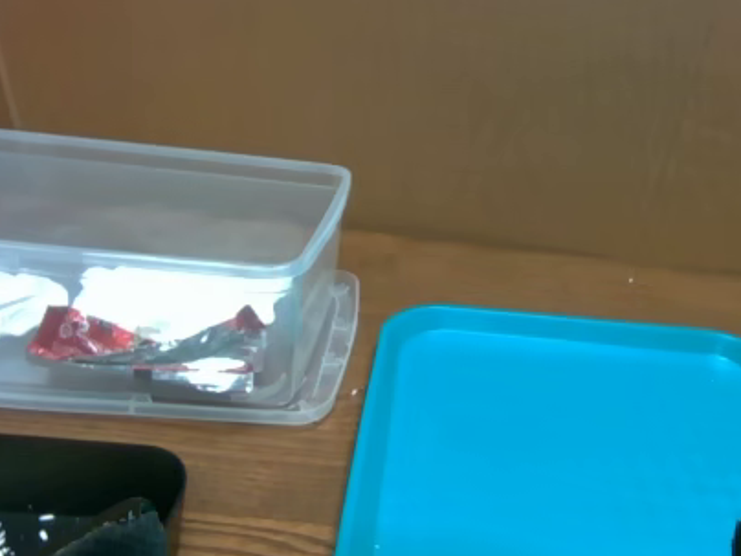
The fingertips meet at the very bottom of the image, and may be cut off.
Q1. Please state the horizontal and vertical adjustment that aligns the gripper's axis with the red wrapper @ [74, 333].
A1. Left by 8.2 inches / down by 3.0 inches

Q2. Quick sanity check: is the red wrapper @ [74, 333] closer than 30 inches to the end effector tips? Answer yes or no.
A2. Yes

